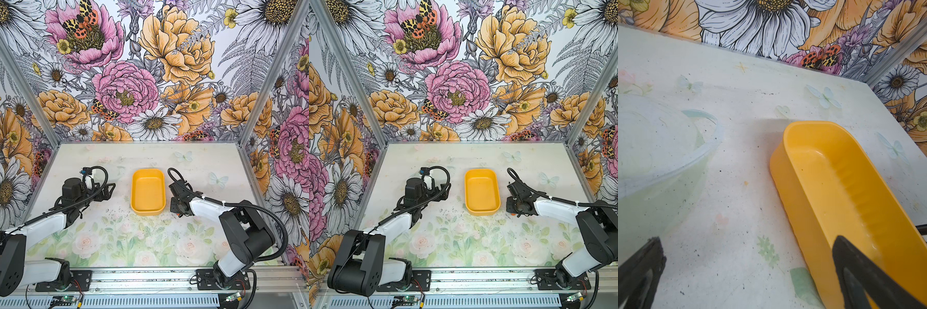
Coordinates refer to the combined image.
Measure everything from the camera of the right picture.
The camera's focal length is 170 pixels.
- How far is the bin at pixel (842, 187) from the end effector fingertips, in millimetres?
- Approx. 274 millimetres.
